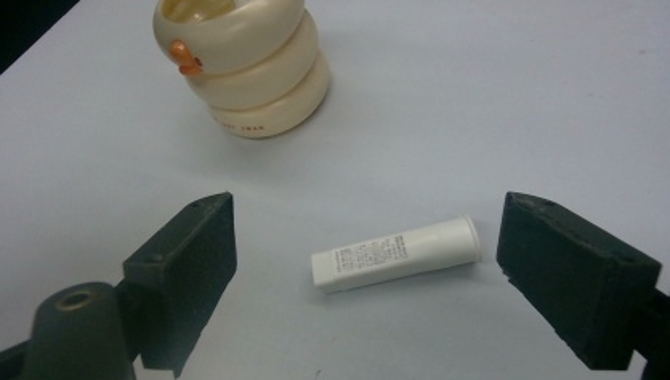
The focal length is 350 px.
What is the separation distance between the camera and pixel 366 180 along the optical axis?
0.769 feet

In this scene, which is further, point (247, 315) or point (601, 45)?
point (601, 45)

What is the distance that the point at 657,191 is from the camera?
18.7 cm

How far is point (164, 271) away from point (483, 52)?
28.0 cm

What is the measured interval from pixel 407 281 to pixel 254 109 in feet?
0.51

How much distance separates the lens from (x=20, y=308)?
0.25 metres

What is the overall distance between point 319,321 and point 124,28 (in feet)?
1.46

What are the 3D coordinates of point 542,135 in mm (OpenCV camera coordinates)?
(132, -35, 220)

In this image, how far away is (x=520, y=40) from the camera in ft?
0.87

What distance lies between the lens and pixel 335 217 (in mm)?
225

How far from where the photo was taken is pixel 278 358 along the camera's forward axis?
18.9 centimetres

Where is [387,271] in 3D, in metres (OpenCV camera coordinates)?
(0.027, 0.043, 0.183)

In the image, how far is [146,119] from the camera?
0.33 meters

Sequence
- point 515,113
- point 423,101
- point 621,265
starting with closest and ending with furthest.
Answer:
1. point 621,265
2. point 515,113
3. point 423,101

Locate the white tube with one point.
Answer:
[396,255]

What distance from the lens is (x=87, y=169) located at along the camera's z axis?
12.15 inches

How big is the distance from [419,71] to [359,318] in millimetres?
191

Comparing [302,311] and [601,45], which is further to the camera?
[601,45]
